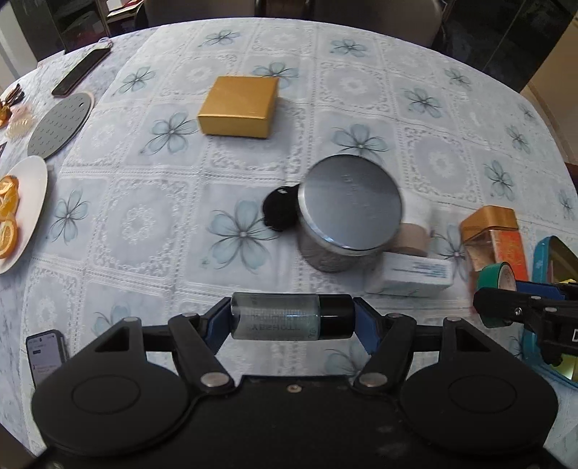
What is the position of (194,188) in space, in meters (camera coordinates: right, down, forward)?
(-0.115, -0.058, 0.292)

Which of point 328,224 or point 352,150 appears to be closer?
point 328,224

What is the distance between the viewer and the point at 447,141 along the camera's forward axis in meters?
0.354

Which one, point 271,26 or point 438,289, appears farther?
point 271,26

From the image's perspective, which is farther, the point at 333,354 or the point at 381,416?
the point at 333,354

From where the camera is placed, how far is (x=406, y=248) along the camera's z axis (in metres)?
0.239

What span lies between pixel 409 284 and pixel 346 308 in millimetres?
114

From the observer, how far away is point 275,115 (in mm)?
337

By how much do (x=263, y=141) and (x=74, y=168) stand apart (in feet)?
0.953

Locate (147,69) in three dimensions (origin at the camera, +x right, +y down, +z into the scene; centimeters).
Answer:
(-27.2, -31.1, 36.8)

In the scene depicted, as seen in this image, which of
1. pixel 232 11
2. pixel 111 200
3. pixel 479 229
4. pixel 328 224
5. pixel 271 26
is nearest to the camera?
pixel 328 224

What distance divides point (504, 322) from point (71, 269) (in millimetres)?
420

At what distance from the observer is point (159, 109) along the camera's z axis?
0.333 m

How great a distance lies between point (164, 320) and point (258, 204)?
0.159m

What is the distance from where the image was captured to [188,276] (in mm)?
259

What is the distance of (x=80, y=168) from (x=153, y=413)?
40.1 centimetres

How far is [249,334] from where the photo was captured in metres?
0.134

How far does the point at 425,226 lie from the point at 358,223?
0.407 ft

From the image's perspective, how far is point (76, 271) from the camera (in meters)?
0.246

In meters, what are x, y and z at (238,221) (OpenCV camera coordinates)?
(-0.060, -0.019, 0.283)

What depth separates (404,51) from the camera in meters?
0.441

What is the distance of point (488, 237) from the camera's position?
0.241 metres

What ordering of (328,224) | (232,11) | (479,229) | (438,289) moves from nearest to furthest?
(328,224) < (438,289) < (479,229) < (232,11)
